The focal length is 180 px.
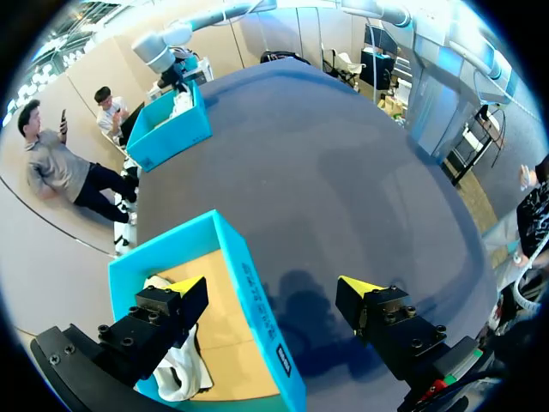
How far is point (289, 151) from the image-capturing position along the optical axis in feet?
1.615

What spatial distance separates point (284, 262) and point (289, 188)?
17.7cm

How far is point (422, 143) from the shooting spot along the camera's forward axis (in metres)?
0.649

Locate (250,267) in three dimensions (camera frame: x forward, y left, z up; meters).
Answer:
(0.332, 0.042, -0.108)

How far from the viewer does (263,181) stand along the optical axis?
45.7 cm

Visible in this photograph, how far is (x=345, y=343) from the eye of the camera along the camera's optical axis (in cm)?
26.2

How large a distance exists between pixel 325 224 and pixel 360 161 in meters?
0.214

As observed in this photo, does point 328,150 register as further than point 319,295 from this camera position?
Yes

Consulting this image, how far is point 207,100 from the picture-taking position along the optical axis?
75.0 centimetres

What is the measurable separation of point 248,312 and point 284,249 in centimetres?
18.6

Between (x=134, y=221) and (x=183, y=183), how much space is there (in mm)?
1545

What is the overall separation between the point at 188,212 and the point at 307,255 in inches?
12.84

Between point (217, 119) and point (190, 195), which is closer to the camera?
point (190, 195)

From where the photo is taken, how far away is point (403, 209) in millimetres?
362

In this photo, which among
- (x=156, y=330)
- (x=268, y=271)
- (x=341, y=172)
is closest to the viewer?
(x=156, y=330)

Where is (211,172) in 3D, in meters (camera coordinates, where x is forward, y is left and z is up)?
(0.504, 0.180, 0.110)

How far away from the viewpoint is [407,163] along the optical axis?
0.417 metres

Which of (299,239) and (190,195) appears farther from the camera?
(190,195)

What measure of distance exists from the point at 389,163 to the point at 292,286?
0.417 metres

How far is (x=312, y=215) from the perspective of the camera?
396 mm

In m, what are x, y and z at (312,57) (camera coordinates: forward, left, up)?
(1.717, -0.525, 2.022)

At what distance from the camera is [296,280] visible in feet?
1.114

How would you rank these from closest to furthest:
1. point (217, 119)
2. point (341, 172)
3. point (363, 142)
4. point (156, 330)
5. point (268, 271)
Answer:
point (156, 330)
point (268, 271)
point (341, 172)
point (363, 142)
point (217, 119)
